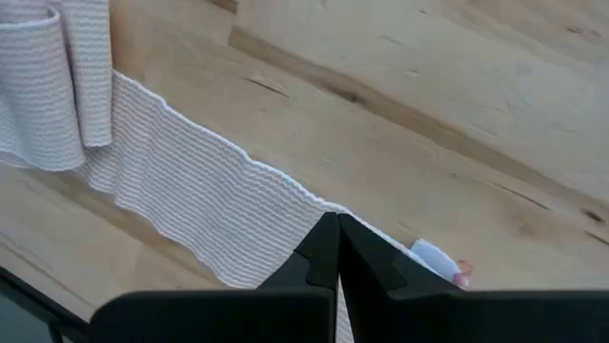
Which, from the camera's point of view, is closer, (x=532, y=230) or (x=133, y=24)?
(x=532, y=230)

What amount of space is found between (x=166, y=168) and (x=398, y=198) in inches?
5.08

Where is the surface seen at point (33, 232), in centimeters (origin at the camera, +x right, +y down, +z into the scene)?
(-20.5, 4.5, 22.8)

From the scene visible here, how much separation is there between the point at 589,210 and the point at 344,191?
9.9 centimetres

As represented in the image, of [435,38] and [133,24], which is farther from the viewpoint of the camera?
[133,24]

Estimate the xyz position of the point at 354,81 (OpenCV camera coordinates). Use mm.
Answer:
(20, -40, 136)

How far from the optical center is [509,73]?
0.389 ft

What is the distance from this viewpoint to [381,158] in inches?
5.54

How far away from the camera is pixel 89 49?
0.154 m

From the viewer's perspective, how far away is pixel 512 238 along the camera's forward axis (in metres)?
0.133

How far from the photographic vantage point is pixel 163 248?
19.4 centimetres

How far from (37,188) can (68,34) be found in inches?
4.93

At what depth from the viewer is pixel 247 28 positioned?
14.4cm

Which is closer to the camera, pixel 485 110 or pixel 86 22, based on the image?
pixel 485 110

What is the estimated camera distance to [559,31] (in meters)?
0.111

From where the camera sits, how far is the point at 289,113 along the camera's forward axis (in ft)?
0.486

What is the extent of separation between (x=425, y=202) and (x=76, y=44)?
18.5 centimetres

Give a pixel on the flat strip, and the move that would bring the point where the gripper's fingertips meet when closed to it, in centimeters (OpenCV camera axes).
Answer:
(190, 206), offset (-7.9, 0.1, 6.9)
